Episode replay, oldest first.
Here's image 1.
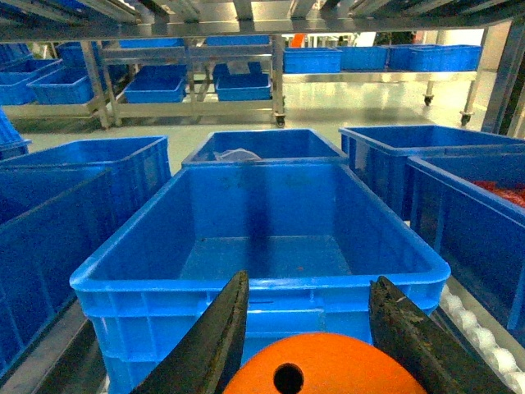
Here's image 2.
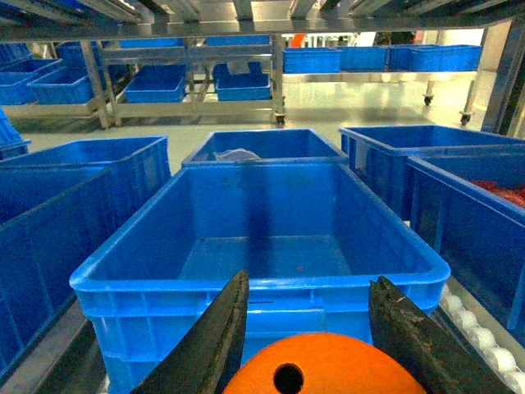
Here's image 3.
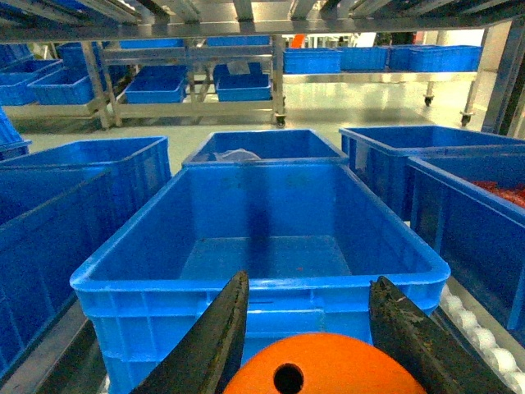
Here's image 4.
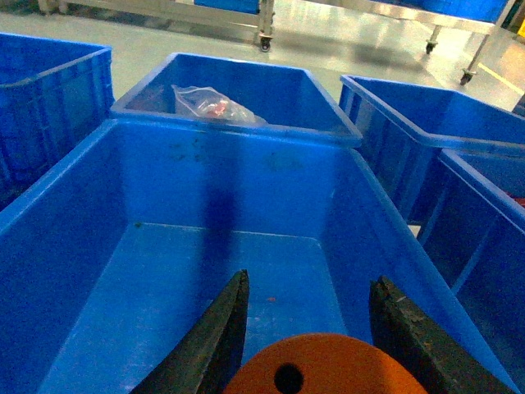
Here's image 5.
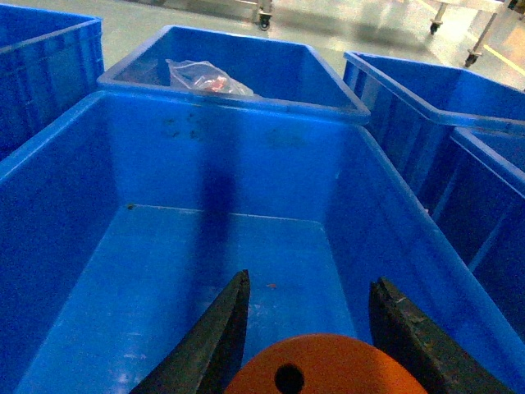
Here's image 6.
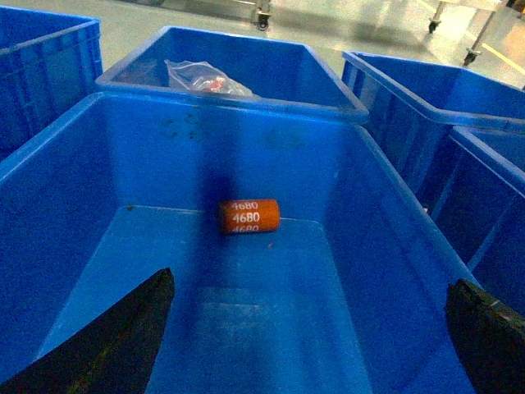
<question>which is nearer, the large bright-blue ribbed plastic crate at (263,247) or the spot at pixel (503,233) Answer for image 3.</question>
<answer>the spot at pixel (503,233)</answer>
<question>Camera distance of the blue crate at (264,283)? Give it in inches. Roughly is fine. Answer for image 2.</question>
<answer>about 11 in</answer>
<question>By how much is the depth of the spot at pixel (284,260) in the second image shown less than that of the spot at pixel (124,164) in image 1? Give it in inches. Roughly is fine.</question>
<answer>5 in</answer>
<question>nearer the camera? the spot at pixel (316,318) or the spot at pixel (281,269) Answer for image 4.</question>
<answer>the spot at pixel (316,318)</answer>
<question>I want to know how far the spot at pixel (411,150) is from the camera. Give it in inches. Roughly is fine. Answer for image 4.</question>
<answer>about 21 in</answer>
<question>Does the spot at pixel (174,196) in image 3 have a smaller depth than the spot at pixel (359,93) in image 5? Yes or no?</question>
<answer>yes</answer>
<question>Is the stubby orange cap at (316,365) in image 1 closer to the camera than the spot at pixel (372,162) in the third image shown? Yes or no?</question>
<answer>yes</answer>
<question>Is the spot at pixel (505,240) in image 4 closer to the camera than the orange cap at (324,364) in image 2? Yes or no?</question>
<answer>no</answer>
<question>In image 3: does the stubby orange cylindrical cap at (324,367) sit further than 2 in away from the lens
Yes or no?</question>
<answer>yes</answer>
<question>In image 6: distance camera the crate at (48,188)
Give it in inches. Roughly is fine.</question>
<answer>about 11 in</answer>
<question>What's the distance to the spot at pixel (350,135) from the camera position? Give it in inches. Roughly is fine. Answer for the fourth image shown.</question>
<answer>about 19 in</answer>
